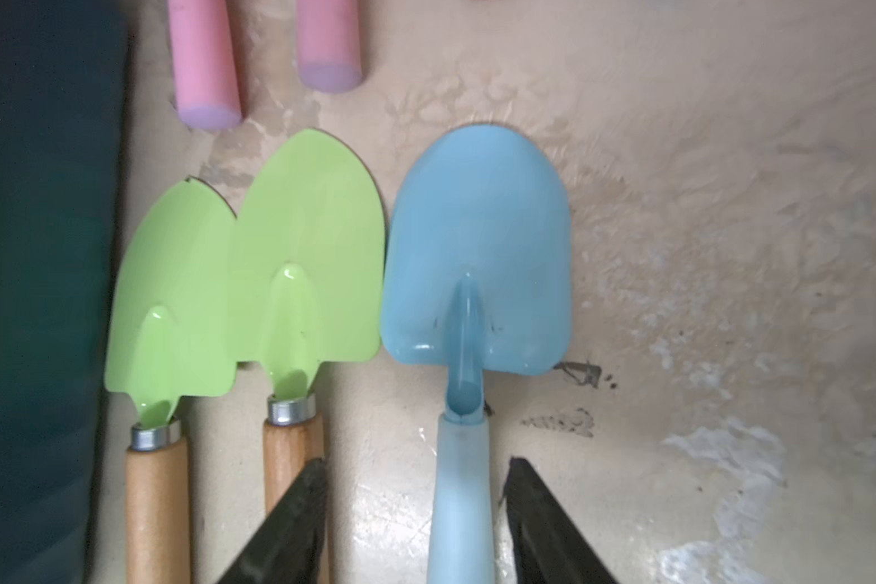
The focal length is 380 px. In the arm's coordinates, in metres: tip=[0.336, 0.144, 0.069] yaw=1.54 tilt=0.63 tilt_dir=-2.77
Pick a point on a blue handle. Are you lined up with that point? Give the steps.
Blue handle: pixel (459, 521)
Where the gripper would land if it went straight down: (445, 447)
Offset right in the image ≈ 0.005 m
Offset up in the image ≈ -0.023 m
Image right, in the arm's axes = (cos(yaw), sin(yaw)) = (cos(1.54), sin(1.54)) = (0.031, 1.000)
Image up, in the arm's axes = (-sin(yaw), cos(yaw)) = (-1.000, 0.031)
Move = offset right * image right + offset up * image up = 0.005 * (0.031, 1.000) + (-0.023) * (-1.000, 0.031) = (0.023, 0.004) m
Goal = tip + move = (0.336, 0.144) + (0.023, 0.004) = (0.359, 0.148) m
Distance to move = sqrt(0.023^2 + 0.004^2) = 0.023 m
Lined up (within 0.02 m)? 0.023 >= 0.02, so no
